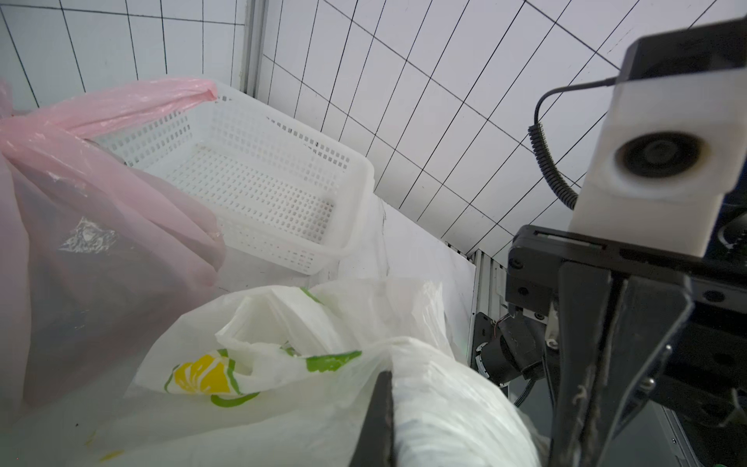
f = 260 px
the tied pink bag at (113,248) lateral position vs fingertips: 21.8 centimeters left
the tied pink bag ahead of fingertips along the gripper's axis: 12.0 centimeters
